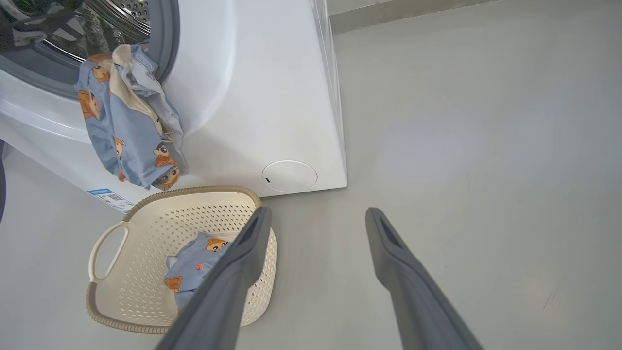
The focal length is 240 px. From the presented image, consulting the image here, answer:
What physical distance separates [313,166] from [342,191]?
102mm

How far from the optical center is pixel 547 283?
0.33 meters

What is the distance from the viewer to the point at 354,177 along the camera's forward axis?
1.694 ft

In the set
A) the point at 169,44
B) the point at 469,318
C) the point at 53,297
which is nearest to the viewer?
the point at 169,44

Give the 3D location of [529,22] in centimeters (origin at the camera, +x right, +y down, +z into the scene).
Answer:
(63.1, -42.7, 66.0)

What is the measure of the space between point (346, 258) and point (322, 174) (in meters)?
0.16

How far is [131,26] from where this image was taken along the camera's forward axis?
0.46 m

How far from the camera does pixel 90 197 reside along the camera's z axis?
2.245 feet

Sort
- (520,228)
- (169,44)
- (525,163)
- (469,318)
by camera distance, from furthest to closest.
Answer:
(525,163) → (520,228) → (469,318) → (169,44)

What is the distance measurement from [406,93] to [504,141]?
9.84 inches

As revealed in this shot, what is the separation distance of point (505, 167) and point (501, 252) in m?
0.17

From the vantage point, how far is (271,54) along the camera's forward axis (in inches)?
10.74

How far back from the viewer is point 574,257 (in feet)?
1.09

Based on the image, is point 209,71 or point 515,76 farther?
point 515,76

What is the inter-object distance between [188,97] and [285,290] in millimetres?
349

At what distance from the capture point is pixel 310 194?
51.9 cm

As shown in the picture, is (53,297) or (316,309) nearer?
(316,309)

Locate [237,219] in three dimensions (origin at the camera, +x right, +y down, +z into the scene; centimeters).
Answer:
(-14.9, 9.9, 48.1)

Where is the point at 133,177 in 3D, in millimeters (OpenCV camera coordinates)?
(-250, 10, 330)

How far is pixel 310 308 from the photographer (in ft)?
1.28

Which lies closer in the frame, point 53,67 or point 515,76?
point 53,67

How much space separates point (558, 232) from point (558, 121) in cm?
25.4

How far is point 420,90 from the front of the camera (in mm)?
618
